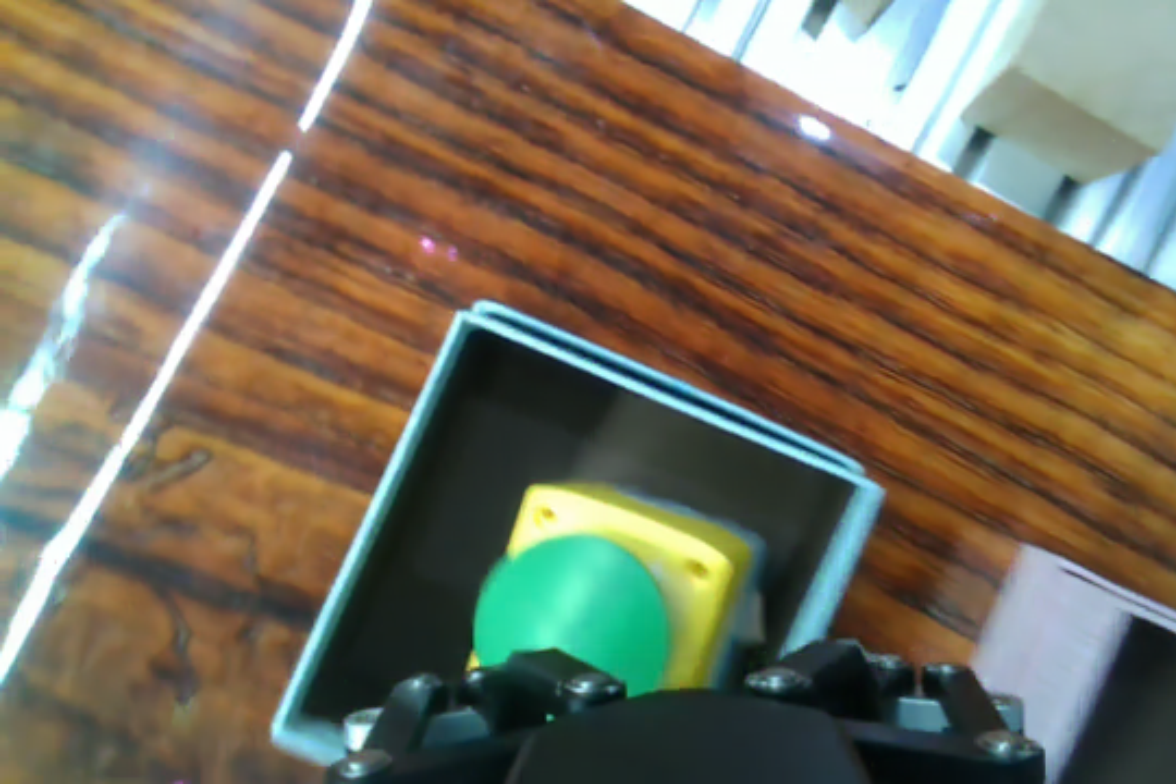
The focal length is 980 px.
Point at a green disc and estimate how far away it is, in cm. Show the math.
Position in the image: (569, 595)
Edges: (482, 589), (670, 626)
Span in pixels = √((670 − 482)² + (626 − 589)²) = 192 px
Real span ≈ 5.6 cm
Depth = focal length × real span ÷ span in pixels = 980 × 5.6 ÷ 192 = 28.6 cm
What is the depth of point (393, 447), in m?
0.374
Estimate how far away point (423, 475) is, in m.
0.361
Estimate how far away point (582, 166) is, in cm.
37.6
